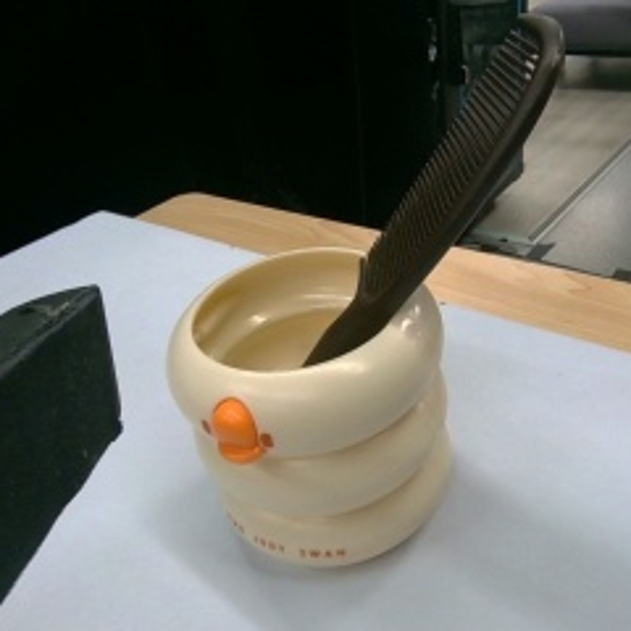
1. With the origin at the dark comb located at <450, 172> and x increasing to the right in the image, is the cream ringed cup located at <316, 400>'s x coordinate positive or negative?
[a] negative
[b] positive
a
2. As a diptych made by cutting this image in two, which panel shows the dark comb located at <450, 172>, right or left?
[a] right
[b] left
a
